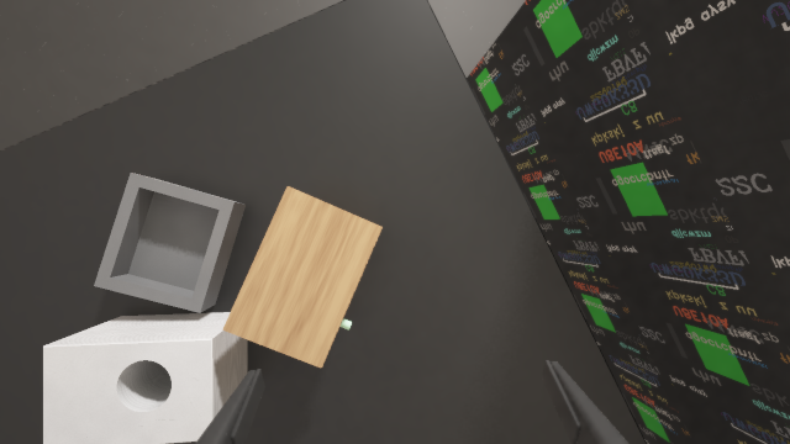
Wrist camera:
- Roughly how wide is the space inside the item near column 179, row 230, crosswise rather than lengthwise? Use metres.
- 0.053m
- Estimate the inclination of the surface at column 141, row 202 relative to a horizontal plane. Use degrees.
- 89 deg
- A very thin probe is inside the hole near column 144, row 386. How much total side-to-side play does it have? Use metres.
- 0.029m
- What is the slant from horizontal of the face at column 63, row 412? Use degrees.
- 0 deg
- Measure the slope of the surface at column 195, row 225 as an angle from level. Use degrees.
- 0 deg
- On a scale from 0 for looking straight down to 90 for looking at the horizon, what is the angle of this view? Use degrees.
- 6 deg
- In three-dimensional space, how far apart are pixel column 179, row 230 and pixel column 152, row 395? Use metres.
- 0.109m
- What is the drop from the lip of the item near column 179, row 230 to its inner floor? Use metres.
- 0.020m
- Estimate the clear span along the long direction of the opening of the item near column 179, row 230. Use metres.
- 0.062m
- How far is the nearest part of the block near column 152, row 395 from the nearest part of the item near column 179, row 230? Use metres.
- 0.006m
